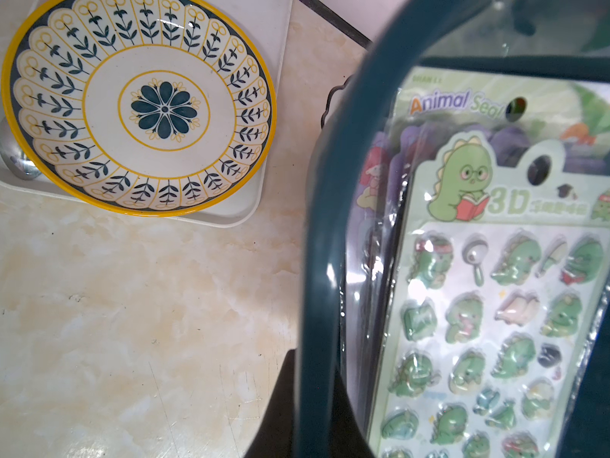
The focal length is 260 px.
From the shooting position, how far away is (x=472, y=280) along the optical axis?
0.097 metres

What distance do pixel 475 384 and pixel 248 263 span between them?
0.641 feet

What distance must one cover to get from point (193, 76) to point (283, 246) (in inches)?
7.29

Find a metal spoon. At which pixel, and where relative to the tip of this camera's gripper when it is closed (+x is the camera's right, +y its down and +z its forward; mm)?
[16, 159], offset (-234, -100, 109)

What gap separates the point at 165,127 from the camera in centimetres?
23.9

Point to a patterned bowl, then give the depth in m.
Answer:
(138, 107), 0.234 m

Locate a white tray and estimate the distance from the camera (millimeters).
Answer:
(245,197), 257 millimeters

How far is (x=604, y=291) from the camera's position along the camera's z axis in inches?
4.06

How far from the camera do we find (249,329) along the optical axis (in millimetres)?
246

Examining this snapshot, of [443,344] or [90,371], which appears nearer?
[443,344]

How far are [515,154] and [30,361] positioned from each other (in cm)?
32.1

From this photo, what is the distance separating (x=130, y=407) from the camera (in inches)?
8.25

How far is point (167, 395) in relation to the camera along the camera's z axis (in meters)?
0.218

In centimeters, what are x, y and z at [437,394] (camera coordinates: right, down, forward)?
(5.5, 6.4, 10.8)

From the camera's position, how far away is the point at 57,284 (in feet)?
0.673

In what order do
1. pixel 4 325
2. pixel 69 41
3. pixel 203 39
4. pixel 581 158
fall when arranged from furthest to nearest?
pixel 203 39
pixel 69 41
pixel 4 325
pixel 581 158

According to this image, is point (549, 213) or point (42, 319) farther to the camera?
point (42, 319)

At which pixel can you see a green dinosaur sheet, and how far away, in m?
(499, 310), 0.103 m

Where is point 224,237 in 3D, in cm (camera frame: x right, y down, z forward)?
(-7.9, 0.8, 25.0)

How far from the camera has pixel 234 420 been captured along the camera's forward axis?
231 millimetres

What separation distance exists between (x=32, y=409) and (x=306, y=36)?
1.391 feet
